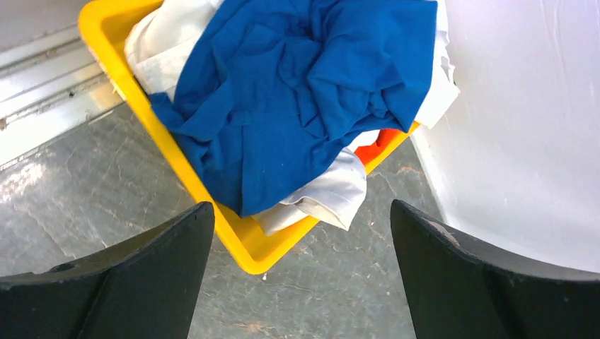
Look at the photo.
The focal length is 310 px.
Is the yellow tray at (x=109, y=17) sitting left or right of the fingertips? Left
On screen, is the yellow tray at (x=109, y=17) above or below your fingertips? Above
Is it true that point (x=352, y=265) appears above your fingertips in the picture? No
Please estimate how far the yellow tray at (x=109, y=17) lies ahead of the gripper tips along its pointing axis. Roughly 13.5 cm
